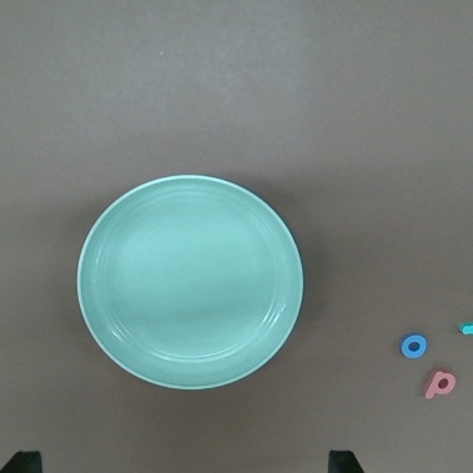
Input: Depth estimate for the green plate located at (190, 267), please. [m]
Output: Looks like 0.442 meters.
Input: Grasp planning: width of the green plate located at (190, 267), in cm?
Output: 19.6 centimeters wide.
